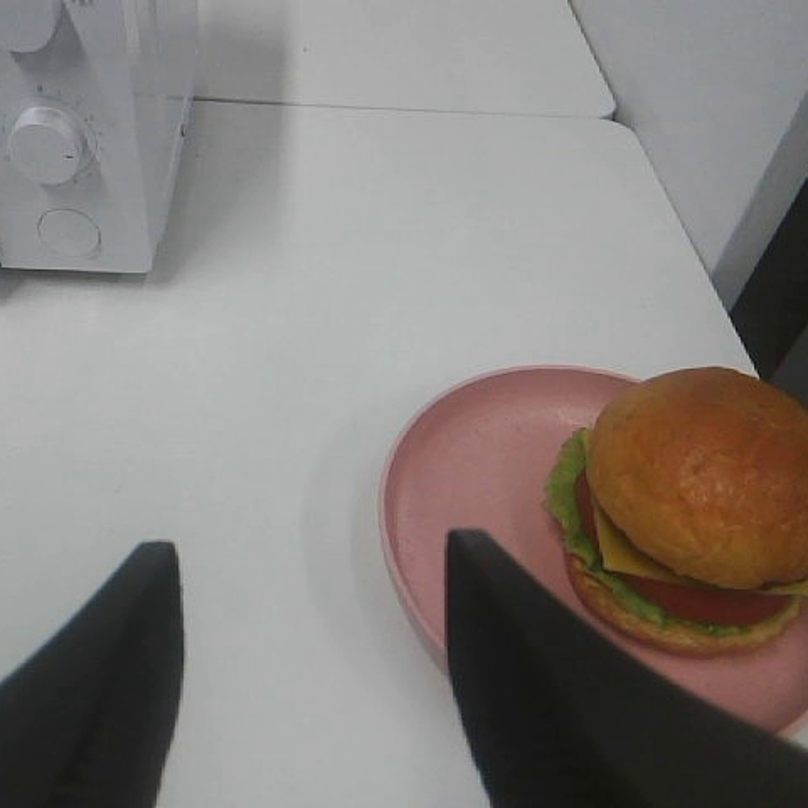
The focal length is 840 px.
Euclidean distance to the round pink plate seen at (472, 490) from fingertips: 31.5 cm.
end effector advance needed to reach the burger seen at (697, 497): 17.9 cm.
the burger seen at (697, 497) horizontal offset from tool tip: 15.3 cm to the right.
